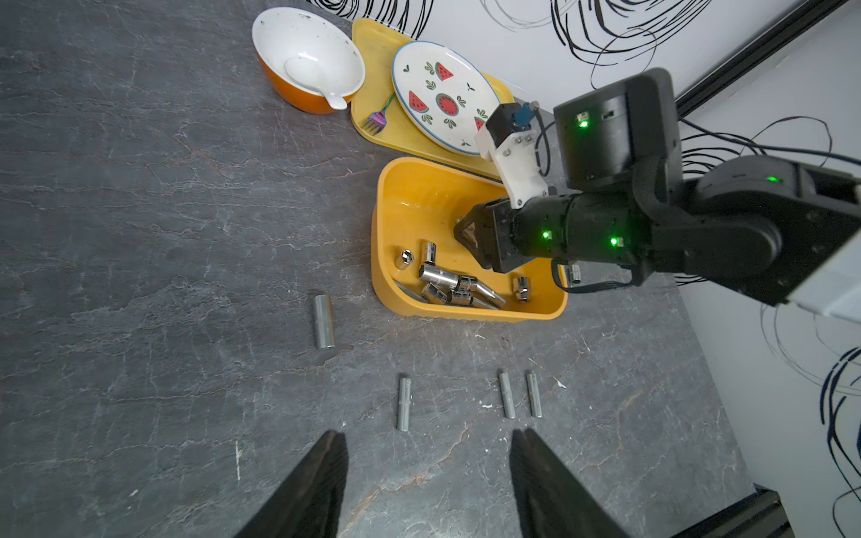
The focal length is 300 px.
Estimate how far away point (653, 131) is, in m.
0.192
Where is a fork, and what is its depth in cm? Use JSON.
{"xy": [375, 124], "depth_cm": 40.3}
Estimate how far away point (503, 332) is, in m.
0.389
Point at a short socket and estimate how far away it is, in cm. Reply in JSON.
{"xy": [444, 279], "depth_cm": 35.0}
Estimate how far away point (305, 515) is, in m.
0.064
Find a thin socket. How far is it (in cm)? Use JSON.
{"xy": [324, 326], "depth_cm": 28.1}
